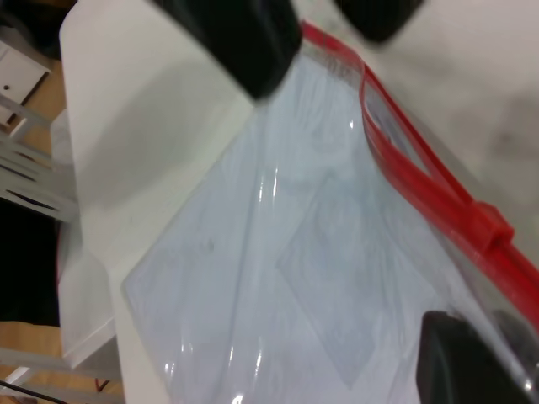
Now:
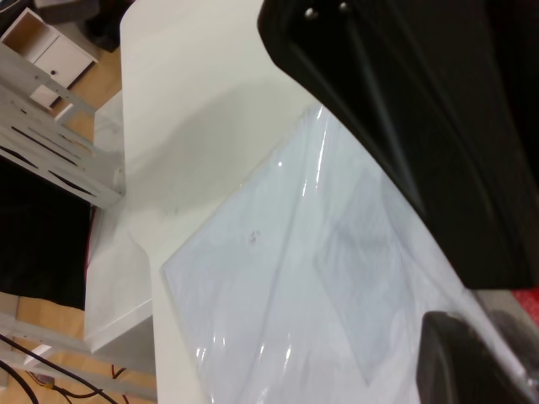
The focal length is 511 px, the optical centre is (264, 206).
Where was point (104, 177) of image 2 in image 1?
[66, 189]
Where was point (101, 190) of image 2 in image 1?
[64, 204]
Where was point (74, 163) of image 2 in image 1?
[33, 179]
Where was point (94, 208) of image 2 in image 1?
[59, 222]
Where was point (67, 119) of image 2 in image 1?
[22, 134]
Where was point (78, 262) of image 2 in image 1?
[49, 279]
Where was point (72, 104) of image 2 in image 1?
[25, 119]
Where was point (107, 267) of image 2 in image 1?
[79, 281]
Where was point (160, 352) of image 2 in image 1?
[127, 364]
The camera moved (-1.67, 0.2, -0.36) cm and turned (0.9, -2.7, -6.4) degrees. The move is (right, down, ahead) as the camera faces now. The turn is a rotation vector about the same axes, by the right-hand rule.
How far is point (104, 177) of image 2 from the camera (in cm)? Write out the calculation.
Same point in image 1: (66, 189)
Lens distortion: small
Without the rotation = (66, 189) rotated by (-0.9, 2.7, 6.4) degrees = (96, 177)
Parallax in x = 96 - 104 = -8 px, too small to triangulate
Estimated depth ≈ 116.4 cm
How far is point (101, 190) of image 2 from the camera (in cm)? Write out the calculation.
Same point in image 1: (64, 204)
Lens distortion: small
Without the rotation = (64, 204) rotated by (-0.9, 2.7, 6.4) degrees = (92, 191)
Parallax in x = 92 - 101 = -9 px, too small to triangulate
Estimated depth ≈ 111.0 cm
